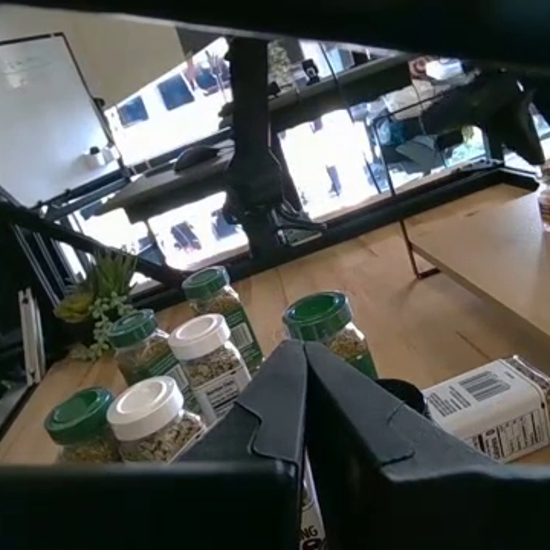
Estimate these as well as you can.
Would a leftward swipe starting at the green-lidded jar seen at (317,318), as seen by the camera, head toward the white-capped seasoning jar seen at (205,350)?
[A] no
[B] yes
B
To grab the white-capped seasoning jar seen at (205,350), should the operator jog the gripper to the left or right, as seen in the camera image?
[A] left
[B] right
A
